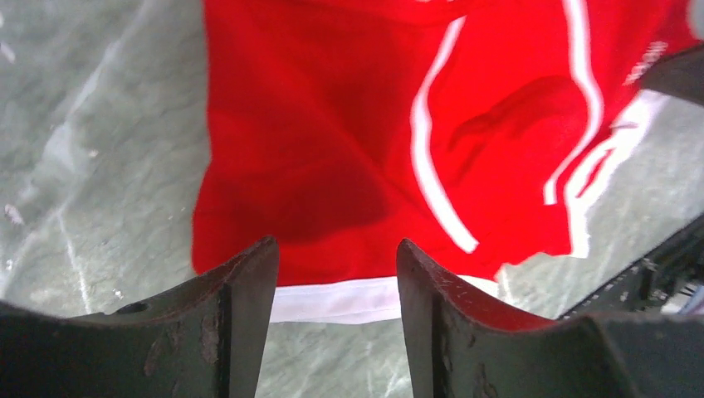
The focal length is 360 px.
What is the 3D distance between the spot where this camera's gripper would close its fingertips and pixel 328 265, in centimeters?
3.1

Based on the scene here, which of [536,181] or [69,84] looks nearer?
[69,84]

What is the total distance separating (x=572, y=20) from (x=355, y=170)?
0.501 feet

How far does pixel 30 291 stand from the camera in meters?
0.130

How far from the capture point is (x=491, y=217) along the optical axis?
221 millimetres

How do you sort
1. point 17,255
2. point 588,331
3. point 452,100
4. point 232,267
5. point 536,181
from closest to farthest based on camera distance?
point 588,331, point 232,267, point 17,255, point 452,100, point 536,181

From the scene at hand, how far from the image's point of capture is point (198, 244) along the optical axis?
0.151 m

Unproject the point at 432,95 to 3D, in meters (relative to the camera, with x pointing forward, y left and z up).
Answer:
(0.174, -0.040, 0.051)

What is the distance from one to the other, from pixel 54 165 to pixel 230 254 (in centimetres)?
7.0

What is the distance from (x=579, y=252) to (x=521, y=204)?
0.111m

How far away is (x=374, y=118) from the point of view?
16.4cm

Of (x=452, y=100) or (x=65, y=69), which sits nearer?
(x=65, y=69)

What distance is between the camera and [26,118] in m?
0.114

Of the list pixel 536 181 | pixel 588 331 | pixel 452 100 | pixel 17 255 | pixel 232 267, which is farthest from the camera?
pixel 536 181

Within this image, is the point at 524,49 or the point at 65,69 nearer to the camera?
the point at 65,69

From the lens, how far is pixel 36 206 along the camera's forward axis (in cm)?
12.3

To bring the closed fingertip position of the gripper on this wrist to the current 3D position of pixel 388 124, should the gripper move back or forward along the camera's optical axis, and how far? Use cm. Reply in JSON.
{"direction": "forward", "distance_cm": 1.8}

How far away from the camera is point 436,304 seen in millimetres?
81

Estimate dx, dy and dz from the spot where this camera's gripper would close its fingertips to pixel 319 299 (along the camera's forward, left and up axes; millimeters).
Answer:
(34, 10, -33)

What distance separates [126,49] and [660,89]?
0.999ft

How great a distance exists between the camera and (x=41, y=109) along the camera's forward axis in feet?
0.376

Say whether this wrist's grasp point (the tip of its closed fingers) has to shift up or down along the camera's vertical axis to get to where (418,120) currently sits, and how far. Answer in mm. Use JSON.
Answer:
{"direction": "up", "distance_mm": 57}

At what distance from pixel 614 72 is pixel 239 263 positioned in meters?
0.259

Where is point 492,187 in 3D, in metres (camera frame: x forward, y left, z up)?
(0.210, -0.083, 0.008)

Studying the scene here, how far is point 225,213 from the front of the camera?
15.2cm

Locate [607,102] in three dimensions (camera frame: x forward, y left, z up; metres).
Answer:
(0.236, -0.171, 0.066)

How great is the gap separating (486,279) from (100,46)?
0.244 meters
